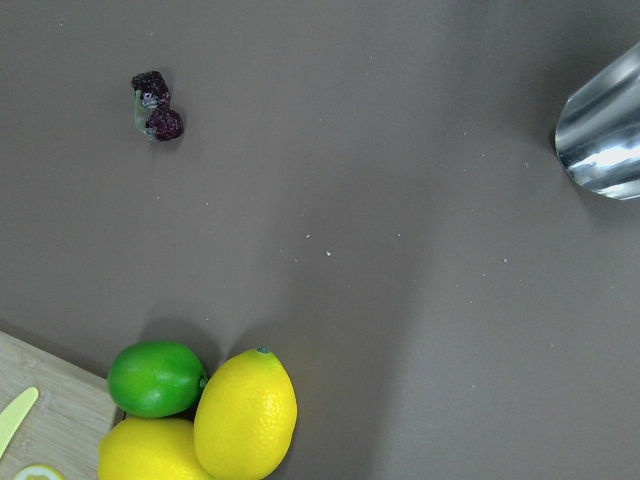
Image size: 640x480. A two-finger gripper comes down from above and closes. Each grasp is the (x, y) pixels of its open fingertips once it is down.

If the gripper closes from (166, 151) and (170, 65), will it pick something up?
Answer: Yes

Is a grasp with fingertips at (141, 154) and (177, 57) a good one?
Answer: Yes

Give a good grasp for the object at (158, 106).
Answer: [[129, 124], [185, 96]]

